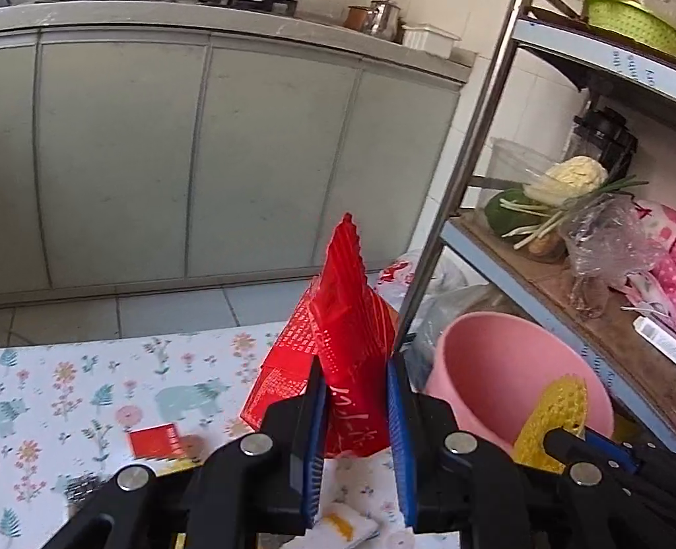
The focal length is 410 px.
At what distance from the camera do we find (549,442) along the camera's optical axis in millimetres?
200

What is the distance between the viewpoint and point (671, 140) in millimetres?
622

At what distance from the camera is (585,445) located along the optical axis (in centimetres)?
19.0

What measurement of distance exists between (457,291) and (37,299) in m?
1.081

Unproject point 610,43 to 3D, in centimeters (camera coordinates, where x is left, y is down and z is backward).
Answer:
(-37.6, -32.4, -40.5)

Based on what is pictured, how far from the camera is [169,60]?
747 millimetres

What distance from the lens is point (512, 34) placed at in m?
0.546

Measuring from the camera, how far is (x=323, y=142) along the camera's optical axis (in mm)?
1058

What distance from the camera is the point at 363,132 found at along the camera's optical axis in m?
1.095

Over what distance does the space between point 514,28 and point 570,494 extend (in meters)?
0.705

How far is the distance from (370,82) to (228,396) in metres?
0.930

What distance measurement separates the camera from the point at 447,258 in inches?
48.58

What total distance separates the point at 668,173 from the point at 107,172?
126.4cm

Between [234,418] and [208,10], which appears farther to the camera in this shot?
[208,10]

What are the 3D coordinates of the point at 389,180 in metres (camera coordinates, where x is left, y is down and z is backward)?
(-0.158, -0.293, -1.240)

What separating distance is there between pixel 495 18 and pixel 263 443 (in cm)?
131.8

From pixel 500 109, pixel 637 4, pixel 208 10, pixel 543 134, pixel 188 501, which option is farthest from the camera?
pixel 500 109

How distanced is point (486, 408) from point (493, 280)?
0.732 ft

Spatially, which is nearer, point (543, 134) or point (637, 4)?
point (637, 4)

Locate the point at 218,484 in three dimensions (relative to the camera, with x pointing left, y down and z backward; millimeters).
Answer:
(22, 39, -66)

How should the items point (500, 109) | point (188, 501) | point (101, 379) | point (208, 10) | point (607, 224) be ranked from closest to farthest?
point (188, 501)
point (101, 379)
point (607, 224)
point (208, 10)
point (500, 109)

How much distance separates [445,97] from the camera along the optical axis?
3.732ft
